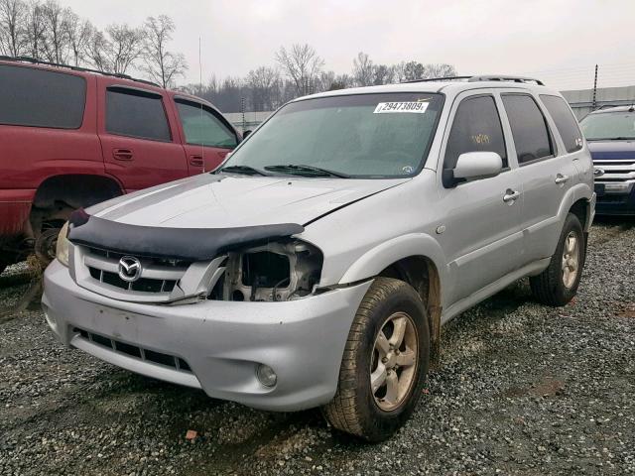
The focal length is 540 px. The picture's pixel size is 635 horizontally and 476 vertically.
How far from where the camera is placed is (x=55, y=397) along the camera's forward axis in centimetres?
311

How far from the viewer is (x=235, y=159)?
3863mm

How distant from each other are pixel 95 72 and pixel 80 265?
3083 mm

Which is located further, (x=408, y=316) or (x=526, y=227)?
(x=526, y=227)

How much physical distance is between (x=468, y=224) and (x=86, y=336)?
7.19ft

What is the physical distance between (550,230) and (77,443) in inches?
139

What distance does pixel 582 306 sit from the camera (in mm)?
4719

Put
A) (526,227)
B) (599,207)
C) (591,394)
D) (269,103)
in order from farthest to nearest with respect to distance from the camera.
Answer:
(269,103), (599,207), (526,227), (591,394)

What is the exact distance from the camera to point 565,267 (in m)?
4.68

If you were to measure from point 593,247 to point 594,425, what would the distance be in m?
5.03

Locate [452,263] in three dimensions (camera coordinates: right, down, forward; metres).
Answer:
(0.78, 0.15, 3.10)

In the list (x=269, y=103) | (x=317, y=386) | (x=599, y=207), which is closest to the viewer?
(x=317, y=386)

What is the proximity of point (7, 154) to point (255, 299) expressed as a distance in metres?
2.92

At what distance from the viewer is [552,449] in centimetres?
260

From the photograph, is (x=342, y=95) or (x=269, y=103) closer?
(x=342, y=95)

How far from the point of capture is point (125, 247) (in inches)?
93.0

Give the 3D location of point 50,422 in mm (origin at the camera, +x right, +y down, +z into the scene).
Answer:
(-1411, 976, 2848)

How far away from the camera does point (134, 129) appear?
207 inches

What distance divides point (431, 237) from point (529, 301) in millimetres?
2423

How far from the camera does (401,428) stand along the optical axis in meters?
2.77

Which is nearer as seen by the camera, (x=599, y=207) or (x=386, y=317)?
(x=386, y=317)

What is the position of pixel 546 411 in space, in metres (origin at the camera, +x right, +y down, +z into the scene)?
(1.25, 0.95, 2.96)

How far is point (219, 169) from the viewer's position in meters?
3.80
